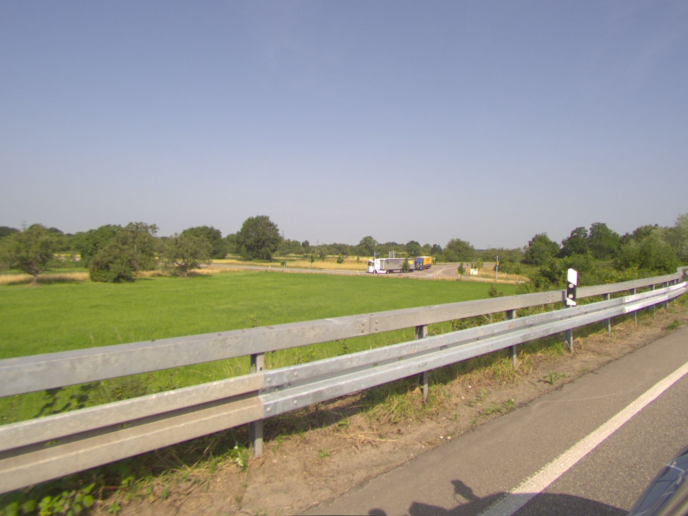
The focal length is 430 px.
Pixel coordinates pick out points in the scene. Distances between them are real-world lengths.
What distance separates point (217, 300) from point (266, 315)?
14216 millimetres

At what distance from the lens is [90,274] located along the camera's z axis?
73531mm

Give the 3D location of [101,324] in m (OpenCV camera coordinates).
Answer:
(-19.51, 5.16, 33.97)

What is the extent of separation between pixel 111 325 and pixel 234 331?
10.0 meters

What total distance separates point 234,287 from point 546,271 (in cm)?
5297

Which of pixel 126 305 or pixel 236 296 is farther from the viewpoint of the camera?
pixel 236 296

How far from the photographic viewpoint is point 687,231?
53.1m

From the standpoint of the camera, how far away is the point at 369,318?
42.2 meters

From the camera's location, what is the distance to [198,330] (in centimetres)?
3386

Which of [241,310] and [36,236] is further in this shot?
[36,236]

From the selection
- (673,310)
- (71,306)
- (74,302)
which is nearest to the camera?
(673,310)

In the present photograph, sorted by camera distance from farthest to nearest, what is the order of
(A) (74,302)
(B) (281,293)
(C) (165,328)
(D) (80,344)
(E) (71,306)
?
(B) (281,293) > (A) (74,302) > (E) (71,306) > (C) (165,328) > (D) (80,344)

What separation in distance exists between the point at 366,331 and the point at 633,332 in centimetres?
2842

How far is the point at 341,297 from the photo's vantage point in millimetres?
59740

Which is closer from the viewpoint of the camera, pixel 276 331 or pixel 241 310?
pixel 276 331

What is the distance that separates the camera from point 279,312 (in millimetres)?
43480

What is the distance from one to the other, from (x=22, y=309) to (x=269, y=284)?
40.1 m

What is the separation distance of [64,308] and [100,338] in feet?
56.1

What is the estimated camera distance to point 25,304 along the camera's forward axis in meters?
44.1

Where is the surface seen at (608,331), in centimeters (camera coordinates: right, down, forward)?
(522, 140, 855)

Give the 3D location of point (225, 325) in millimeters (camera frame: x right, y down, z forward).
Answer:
(-9984, 5453, 35716)

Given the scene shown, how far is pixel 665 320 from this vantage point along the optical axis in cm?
1046

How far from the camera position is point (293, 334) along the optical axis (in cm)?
3347
